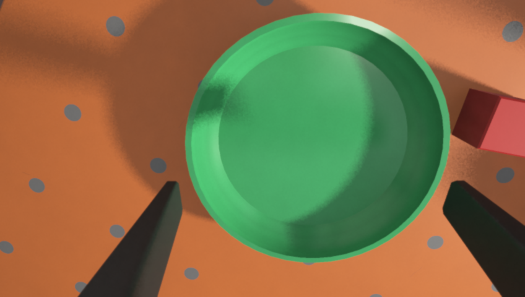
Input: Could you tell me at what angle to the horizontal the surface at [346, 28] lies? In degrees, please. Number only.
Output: 63
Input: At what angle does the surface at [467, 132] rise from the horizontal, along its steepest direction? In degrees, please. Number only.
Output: 90
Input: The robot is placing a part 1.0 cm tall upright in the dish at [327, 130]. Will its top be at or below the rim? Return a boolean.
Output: True
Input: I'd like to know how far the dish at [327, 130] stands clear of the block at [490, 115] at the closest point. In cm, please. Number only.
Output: 1.1
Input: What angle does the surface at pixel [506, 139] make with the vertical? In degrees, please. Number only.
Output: 90
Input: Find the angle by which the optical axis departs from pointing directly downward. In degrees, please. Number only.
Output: 19
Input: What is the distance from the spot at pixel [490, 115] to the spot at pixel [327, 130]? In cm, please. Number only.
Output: 7.2
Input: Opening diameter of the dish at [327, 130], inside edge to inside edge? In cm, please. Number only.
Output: 11.9
